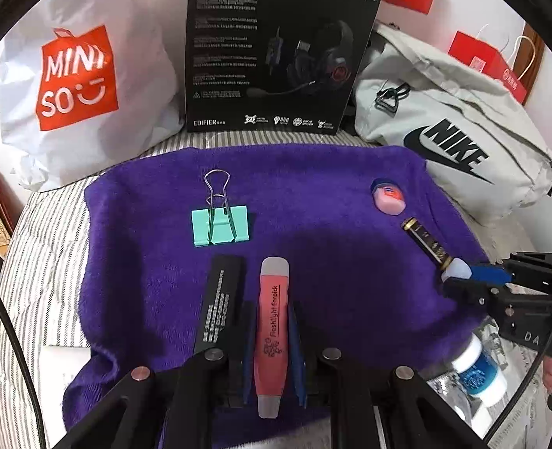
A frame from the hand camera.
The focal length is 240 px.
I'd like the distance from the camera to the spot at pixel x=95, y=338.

Looks like 8.8 centimeters.

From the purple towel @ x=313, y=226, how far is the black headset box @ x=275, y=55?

About 19.7 centimeters, straight-line.

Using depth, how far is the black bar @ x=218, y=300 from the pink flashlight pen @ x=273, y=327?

Close to 4.5 centimeters.

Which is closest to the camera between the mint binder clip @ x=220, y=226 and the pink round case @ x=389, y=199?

The mint binder clip, by the look of it.

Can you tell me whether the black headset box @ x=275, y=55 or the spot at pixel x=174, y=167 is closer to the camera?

The spot at pixel x=174, y=167 sits closer.

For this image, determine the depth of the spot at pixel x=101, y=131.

The spot at pixel x=101, y=131 sits about 16.8 centimeters away.

